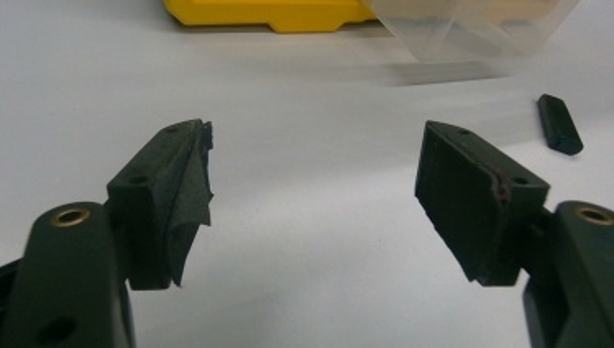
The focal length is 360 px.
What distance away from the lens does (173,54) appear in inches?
8.42

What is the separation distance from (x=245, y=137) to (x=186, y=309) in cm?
8.9

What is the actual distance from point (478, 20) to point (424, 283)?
0.541ft

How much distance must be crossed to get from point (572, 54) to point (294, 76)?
30.4 centimetres

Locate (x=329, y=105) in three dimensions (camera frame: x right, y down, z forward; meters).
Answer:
(0.013, -0.041, 0.213)

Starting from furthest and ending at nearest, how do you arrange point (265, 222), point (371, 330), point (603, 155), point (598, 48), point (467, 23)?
point (598, 48), point (603, 155), point (467, 23), point (265, 222), point (371, 330)

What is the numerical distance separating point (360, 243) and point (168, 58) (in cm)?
15.8

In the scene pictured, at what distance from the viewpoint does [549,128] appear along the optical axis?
0.784ft

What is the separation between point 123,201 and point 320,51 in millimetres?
213

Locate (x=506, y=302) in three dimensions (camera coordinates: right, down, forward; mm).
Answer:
(81, 52, 147)

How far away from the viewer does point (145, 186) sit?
7.1 centimetres

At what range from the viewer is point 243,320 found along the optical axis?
11.9cm

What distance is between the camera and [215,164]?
16.1 cm

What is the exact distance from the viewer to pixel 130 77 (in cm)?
19.0

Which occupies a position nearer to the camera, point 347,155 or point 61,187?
point 61,187

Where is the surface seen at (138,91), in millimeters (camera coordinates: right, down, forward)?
(-90, -44, 184)

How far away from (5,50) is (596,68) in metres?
0.47

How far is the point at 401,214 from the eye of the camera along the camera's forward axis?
0.546ft

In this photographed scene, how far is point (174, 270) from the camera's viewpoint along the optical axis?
82 mm

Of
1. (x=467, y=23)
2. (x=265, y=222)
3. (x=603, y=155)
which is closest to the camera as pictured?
(x=265, y=222)

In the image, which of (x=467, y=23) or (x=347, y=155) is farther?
(x=467, y=23)

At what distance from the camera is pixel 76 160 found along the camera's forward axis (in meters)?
0.15

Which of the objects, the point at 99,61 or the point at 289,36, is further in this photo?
the point at 289,36
